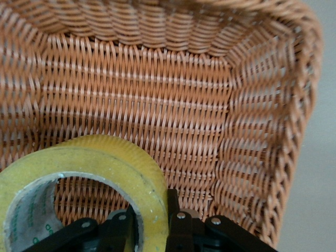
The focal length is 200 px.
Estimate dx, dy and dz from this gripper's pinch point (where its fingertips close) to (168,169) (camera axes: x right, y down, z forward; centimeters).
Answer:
(1.0, -1.9, 3.4)

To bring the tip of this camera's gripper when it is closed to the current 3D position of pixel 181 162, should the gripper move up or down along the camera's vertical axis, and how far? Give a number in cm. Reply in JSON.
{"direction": "up", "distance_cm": 2.5}

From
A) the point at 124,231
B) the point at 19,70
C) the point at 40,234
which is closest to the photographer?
the point at 124,231

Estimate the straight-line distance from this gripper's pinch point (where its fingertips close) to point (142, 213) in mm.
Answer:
54

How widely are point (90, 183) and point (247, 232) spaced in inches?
5.83

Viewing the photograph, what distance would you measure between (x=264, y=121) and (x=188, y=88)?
0.235ft

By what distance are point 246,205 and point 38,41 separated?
21.9 centimetres

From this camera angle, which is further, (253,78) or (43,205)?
(253,78)

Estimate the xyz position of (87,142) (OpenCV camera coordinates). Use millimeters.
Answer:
(-47, 9, 117)

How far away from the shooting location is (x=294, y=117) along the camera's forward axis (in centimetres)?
14.1

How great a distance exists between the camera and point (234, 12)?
0.138 meters

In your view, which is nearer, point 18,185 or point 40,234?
point 18,185

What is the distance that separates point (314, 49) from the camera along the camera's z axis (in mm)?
136

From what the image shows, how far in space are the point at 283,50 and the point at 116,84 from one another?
138 millimetres

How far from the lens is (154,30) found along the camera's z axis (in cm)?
16.4

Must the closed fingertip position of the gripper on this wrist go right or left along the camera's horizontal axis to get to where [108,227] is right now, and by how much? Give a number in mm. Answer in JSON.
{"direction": "left", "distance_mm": 22}

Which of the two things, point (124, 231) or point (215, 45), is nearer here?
point (124, 231)

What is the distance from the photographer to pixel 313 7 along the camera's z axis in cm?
19.9

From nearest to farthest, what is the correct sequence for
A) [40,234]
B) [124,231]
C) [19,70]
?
1. [124,231]
2. [40,234]
3. [19,70]

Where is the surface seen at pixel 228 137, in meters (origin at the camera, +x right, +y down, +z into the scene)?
(0.055, 0.010, 0.190)

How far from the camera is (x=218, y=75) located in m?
0.188

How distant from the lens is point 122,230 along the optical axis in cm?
10.3

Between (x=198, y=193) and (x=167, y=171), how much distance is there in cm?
4.0

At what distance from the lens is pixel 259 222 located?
0.157m

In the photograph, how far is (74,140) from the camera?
12.1 centimetres

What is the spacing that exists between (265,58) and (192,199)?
0.145 m

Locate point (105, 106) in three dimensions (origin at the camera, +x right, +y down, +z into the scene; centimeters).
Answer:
(-5.8, -1.9, 18.4)
